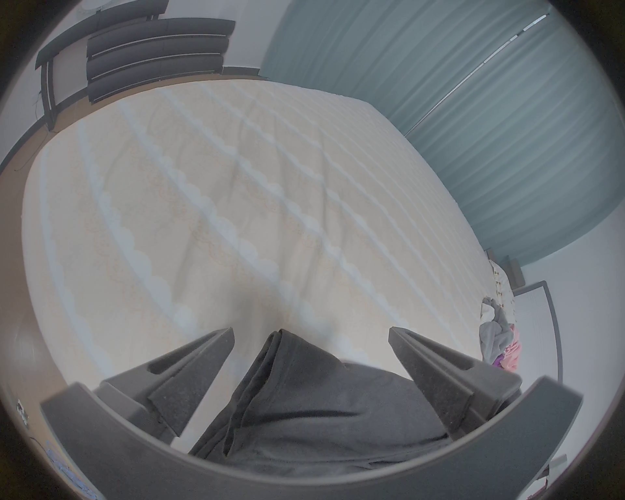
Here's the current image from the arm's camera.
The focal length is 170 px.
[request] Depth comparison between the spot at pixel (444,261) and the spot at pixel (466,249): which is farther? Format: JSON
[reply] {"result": "spot at pixel (466,249)"}
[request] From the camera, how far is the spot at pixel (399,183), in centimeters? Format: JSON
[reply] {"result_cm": 40.2}
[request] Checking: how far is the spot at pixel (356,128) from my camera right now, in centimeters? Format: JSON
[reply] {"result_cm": 44.6}
